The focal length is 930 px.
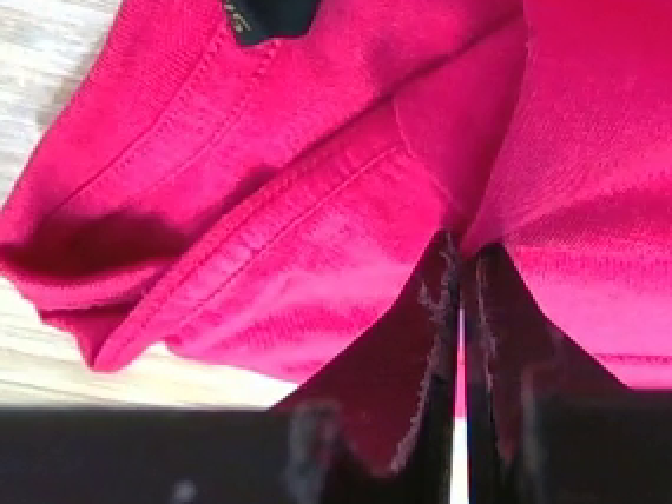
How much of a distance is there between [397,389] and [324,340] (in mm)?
109

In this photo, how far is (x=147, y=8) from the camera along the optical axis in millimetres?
140

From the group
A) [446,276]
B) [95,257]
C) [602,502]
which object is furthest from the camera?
[95,257]

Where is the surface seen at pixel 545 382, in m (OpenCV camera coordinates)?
(0.020, 0.012, 0.088)

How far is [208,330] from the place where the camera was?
19.5cm

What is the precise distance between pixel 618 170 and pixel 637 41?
0.067ft

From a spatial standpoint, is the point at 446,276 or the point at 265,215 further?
the point at 265,215

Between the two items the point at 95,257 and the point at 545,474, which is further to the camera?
the point at 95,257

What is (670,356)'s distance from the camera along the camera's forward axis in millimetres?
183

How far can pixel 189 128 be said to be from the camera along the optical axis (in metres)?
0.156

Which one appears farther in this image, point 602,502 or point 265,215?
point 265,215

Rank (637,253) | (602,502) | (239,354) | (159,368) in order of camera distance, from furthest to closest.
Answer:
(159,368), (239,354), (637,253), (602,502)

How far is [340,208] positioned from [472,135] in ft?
0.096

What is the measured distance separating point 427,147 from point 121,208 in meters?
0.060

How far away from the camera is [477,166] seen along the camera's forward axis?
0.145 meters

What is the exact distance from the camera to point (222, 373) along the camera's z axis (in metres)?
0.233

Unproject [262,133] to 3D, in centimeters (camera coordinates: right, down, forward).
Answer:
(-1.2, -2.0, 15.6)

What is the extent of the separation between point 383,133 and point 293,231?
2.8 cm

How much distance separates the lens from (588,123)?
13.0 cm

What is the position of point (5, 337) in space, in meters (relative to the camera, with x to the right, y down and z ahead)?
(-0.075, 0.019, 0.231)

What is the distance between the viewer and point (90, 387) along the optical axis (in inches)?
9.72

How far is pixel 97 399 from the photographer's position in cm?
26.1
